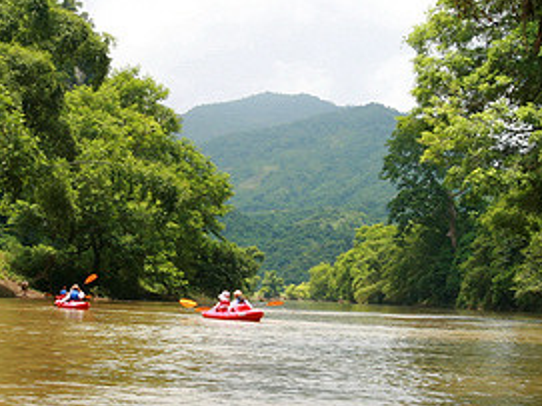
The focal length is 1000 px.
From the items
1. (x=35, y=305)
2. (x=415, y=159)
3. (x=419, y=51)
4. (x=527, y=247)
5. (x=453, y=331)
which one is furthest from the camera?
(x=415, y=159)

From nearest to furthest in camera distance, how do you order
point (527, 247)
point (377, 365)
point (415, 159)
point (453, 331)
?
point (377, 365), point (453, 331), point (527, 247), point (415, 159)

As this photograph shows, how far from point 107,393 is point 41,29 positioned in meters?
48.7

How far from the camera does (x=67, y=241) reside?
51.8 meters

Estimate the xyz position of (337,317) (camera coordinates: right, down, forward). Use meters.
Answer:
(2.71, 4.85, 43.57)

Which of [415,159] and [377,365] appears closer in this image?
[377,365]

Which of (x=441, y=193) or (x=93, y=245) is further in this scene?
(x=441, y=193)

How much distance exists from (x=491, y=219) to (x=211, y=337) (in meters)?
15.3

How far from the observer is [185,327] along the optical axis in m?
24.7

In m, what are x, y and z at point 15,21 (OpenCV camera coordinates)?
(-13.01, -9.29, 49.27)

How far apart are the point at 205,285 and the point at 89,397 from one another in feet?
201

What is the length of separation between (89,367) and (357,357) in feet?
18.8

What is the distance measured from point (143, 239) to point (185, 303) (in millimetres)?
11471

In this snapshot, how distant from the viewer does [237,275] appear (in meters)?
72.8

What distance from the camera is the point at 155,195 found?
57.2 m

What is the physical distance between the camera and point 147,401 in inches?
342

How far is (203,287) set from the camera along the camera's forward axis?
228ft

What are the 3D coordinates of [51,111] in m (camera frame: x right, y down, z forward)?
(-10.55, -4.42, 46.83)

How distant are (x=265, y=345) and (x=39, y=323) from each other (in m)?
5.92

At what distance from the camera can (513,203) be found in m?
32.6

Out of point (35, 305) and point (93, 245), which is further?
point (93, 245)

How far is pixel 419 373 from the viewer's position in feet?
43.5

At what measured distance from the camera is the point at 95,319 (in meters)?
26.1
